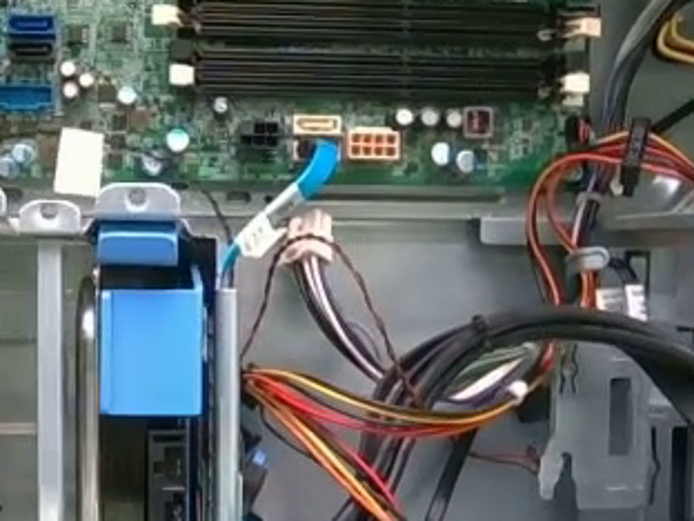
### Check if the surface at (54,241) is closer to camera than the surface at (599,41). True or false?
True

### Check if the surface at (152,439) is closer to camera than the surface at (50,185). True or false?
True

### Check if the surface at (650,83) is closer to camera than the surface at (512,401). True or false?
False

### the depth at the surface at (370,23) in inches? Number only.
12.8

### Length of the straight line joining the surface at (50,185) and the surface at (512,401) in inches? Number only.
7.1

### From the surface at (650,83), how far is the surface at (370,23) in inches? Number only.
4.7

